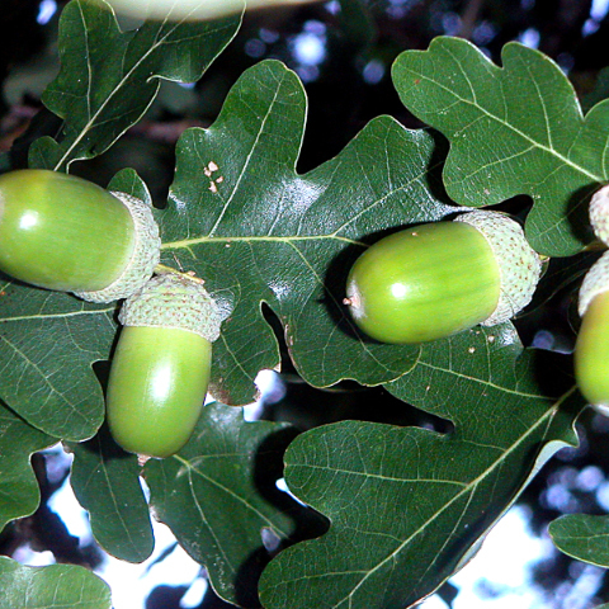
how long the acorn @ [443, 279] in real life
I need it in meters. Round it.
The estimated length of the acorn @ [443, 279] is 0.03 meters.

Which one is more in the foreground, the green oak leaf @ [289, 231] or the acorn @ [443, 279]?
Comparing the green oak leaf @ [289, 231] and the acorn @ [443, 279], the smaller distance from the camera belongs to the acorn.

Not the length, the width: how wide is the green oak leaf @ [289, 231]? I need it in meters. Round it.
The width across the green oak leaf @ [289, 231] works out to 0.05 meters.

